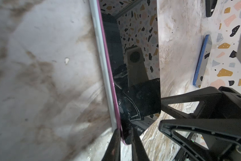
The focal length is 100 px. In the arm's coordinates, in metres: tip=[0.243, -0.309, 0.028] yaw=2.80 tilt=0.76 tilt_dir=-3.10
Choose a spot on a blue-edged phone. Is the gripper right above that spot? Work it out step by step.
Blue-edged phone: at (202, 60)
Going straight down, the gripper lands at: (121, 132)
Error right in the image: about 0.306 m
Error up in the image: about 0.065 m
Image right, in the arm's axes = (cos(yaw), sin(yaw)) = (cos(2.80), sin(2.80)) = (-0.942, 0.335)
Image up, in the arm's axes = (-sin(yaw), cos(yaw)) = (-0.335, -0.942)
Move = error right * image right + error up * image up = 0.306 * (-0.942, 0.335) + 0.065 * (-0.335, -0.942) = (-0.310, 0.041) m
Target = tip + move = (0.243, -0.309) + (-0.310, 0.041) = (-0.067, -0.268) m
Length of the move = sqrt((-0.310)^2 + 0.041^2) = 0.313 m
Lined up (within 0.02 m)? 0.313 >= 0.02, so no
